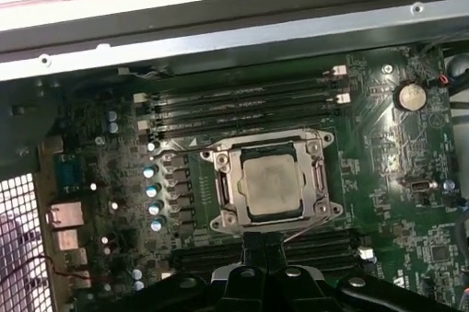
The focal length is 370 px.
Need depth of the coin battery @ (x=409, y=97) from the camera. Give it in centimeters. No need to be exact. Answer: 27 cm from the camera.
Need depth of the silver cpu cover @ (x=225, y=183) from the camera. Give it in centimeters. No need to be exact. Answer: 28 cm from the camera.
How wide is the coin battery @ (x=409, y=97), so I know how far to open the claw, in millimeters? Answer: Somewhere near 24 mm.
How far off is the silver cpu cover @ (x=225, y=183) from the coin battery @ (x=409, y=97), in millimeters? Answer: Just about 153 mm.
